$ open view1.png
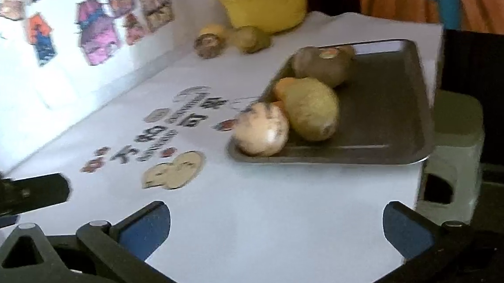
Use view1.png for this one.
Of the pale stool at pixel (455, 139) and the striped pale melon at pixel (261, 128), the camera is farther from the pale stool.
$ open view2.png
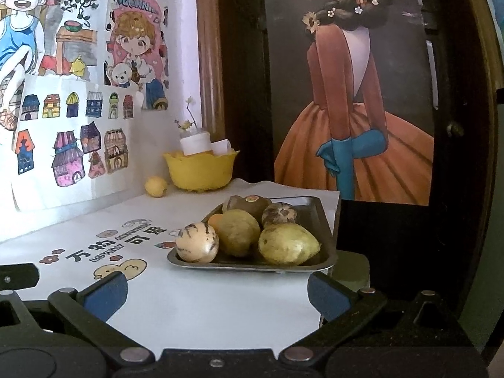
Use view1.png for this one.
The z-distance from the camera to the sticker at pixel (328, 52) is 16.2 inches.
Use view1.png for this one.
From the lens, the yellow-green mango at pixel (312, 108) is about 12.4 inches away.
